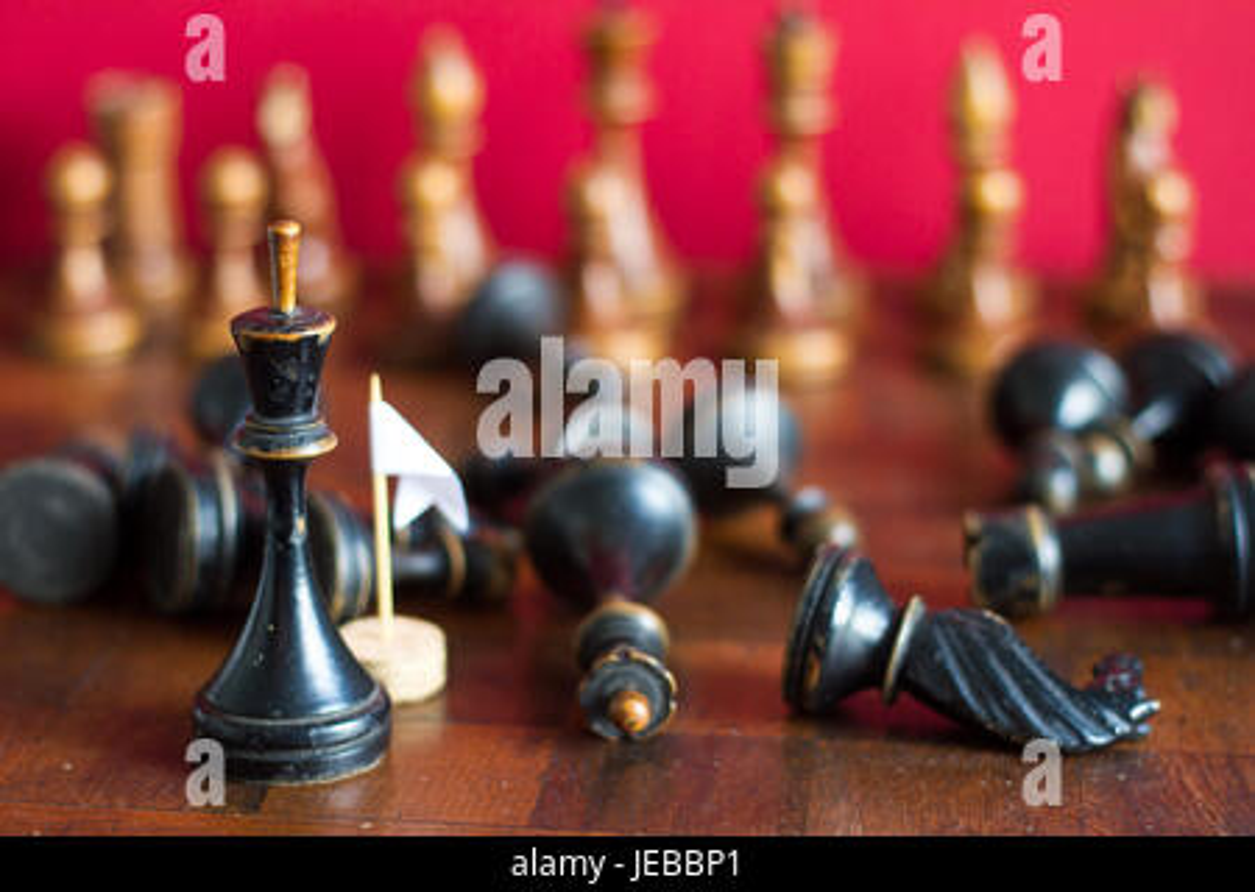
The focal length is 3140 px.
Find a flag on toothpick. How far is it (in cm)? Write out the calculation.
Position in the image: (414, 469)
Endpoints: (372, 402), (458, 531)
Apparent size = sqrt((458 - 372)^2 + (531 - 402)^2) = 155 px
Actual size: about 2.7 cm
Distance from the camera = focal length * actual size / apparent size = 3140 * 2.7 / 155 = 54.7 cm
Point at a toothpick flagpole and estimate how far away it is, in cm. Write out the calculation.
Position in the image: (383, 539)
Endpoints: (375, 374), (386, 642)
Apparent size = sqrt((386 - 375)^2 + (642 - 374)^2) = 268 px
Actual size: about 4.8 cm
Distance from the camera = focal length * actual size / apparent size = 3140 * 4.8 / 268 = 56.2 cm
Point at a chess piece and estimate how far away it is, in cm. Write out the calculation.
Position in the image: (288, 617)
Endpoints: (283, 221), (294, 779)
Apparent size = sqrt((294 - 283)^2 + (779 - 221)^2) = 558 px
Actual size: about 9.5 cm
Distance from the camera = focal length * actual size / apparent size = 3140 * 9.5 / 558 = 53.5 cm
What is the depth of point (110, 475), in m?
0.625
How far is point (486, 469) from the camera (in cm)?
65.3
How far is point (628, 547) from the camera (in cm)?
58.8
